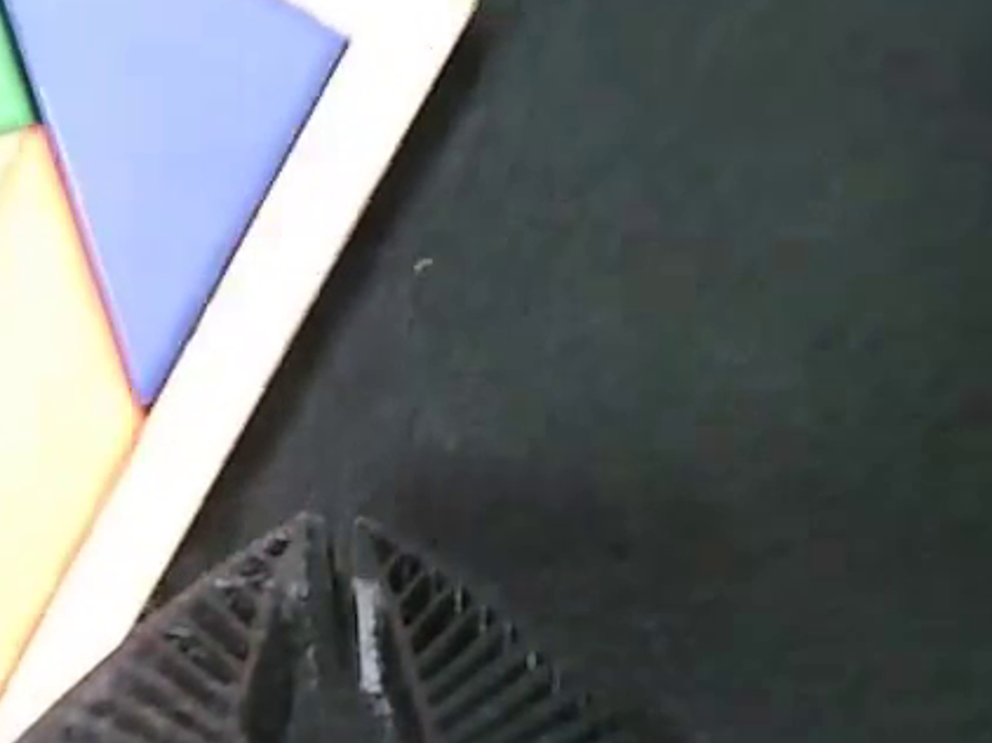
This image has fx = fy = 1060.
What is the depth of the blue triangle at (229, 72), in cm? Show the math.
Real size ≈ 3.5 cm
Endpoints: (49, 135), (338, 35)
Apparent size = √((338 − 49)² + (135 − 35)²) = 306 px
Depth = focal length × real size ÷ apparent size = 1060 × 3.5 ÷ 306 = 12.1 cm
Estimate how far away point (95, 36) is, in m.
0.122
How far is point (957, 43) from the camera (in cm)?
13.2
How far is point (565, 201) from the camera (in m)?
0.132
